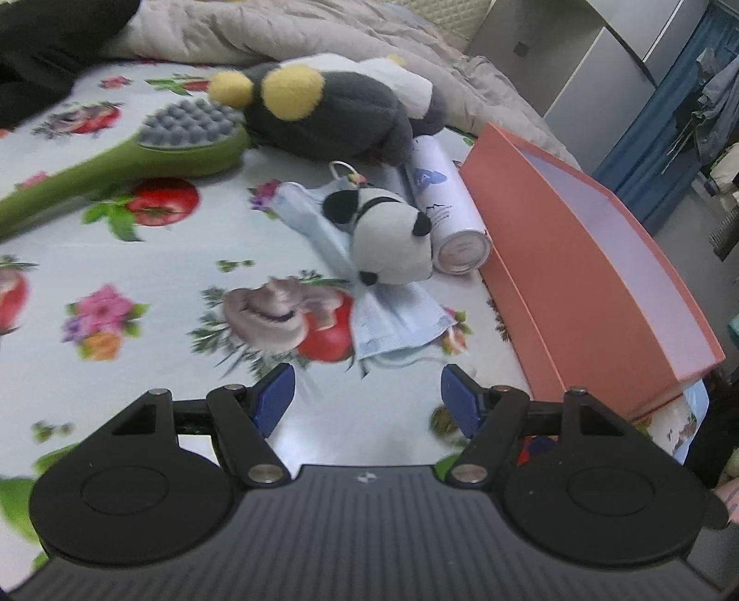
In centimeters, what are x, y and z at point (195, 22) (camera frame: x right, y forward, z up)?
(-29.6, 40.1, 45.9)

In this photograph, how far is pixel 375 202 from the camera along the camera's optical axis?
251 mm

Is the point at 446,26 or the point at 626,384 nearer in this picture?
the point at 626,384

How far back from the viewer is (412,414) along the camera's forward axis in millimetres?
212

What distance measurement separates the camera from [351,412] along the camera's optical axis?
198 mm

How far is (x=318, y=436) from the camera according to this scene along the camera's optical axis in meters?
0.181

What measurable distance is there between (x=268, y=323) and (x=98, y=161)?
20.4 cm

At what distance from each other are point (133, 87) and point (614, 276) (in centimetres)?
59.3

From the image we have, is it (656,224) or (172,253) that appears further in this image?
(656,224)

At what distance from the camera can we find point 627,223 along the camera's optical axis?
0.440 metres

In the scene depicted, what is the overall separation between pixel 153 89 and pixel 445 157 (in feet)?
1.335

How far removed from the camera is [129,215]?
22.2 cm

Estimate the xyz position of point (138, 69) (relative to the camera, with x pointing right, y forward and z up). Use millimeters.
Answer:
(-371, 377, 356)

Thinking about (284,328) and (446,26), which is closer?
(284,328)

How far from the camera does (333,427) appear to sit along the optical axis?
18.7 centimetres

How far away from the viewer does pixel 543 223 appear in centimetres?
27.6

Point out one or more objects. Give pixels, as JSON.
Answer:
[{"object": "blue curtain", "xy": [655, 120]}]

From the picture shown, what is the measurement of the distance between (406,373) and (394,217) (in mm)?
107
